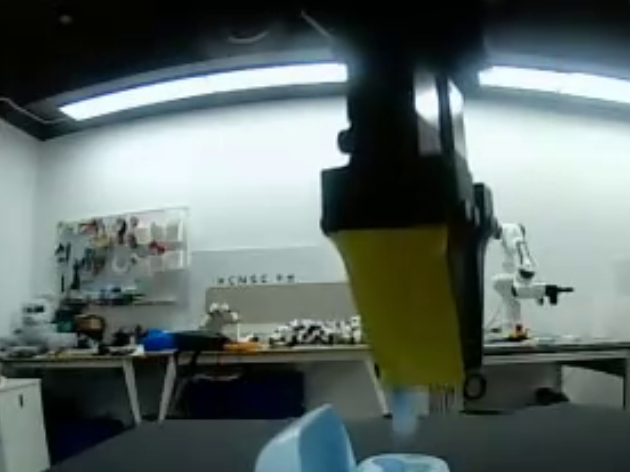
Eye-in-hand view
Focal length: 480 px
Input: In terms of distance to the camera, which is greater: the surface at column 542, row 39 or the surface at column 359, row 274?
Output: the surface at column 542, row 39
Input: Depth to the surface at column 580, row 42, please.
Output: 2.73 m
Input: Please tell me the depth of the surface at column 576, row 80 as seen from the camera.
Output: 2.77 m
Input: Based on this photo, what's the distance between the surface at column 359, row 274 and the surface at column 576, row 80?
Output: 3.34 m
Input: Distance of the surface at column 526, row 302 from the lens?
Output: 2.82 m
